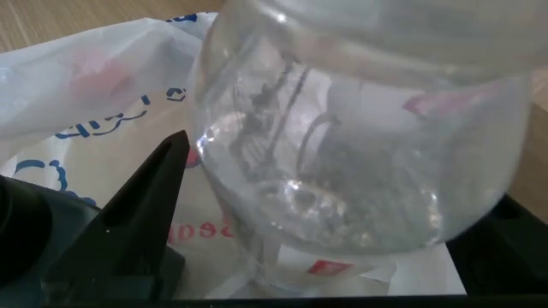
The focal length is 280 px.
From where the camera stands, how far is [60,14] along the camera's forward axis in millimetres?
226

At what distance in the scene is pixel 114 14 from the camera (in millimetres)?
230
